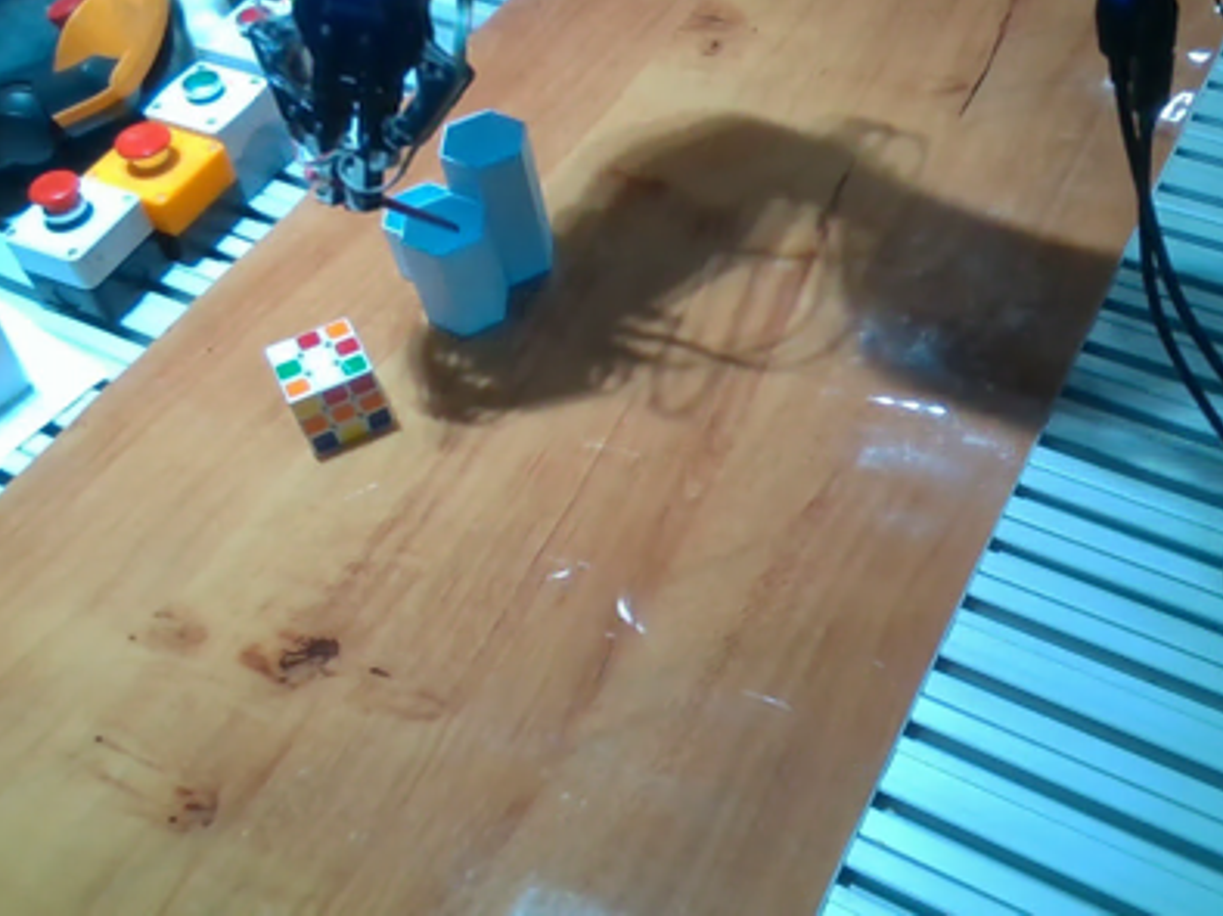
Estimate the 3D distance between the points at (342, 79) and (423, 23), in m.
0.063
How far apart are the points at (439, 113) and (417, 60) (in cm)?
3.2
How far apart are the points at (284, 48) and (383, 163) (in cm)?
8.5
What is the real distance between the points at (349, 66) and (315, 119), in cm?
3.9
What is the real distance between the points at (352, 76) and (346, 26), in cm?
2.8
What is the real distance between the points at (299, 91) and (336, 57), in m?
0.049
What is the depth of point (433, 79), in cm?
80.2
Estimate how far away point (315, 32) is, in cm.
80.9
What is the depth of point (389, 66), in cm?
81.0
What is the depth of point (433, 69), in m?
0.801
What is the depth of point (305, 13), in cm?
81.7
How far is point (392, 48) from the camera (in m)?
0.806
